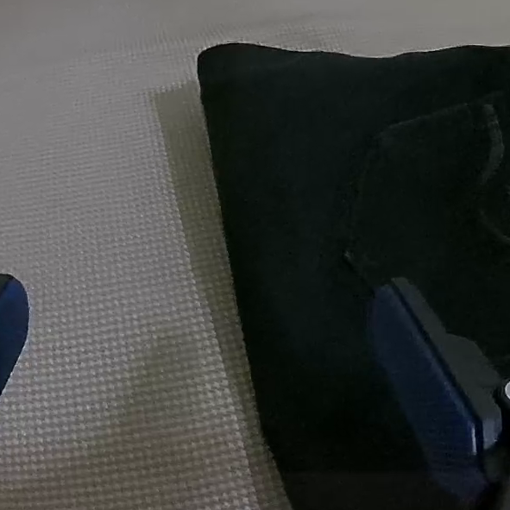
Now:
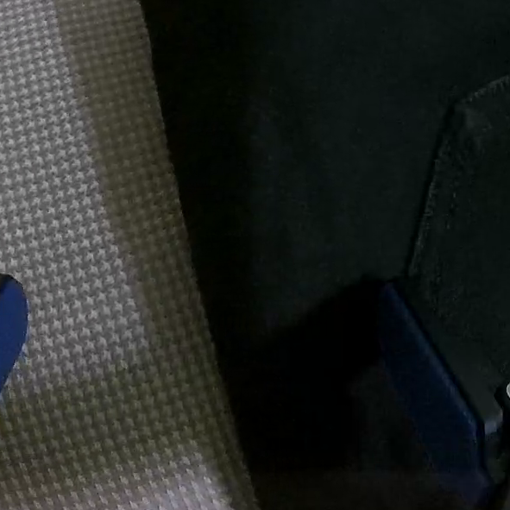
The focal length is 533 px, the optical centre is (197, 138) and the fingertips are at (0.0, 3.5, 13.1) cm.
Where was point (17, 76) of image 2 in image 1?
[122, 178]
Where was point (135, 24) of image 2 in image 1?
[203, 141]
